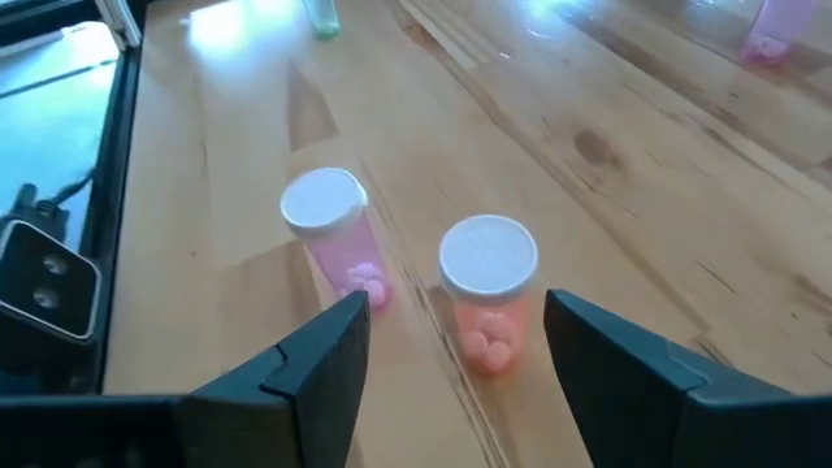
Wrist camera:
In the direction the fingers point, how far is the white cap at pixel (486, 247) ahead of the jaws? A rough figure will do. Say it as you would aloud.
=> one centimetre
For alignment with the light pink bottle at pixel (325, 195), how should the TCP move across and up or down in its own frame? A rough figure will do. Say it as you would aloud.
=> left four centimetres; up two centimetres
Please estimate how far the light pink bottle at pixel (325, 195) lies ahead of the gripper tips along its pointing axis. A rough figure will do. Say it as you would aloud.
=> three centimetres
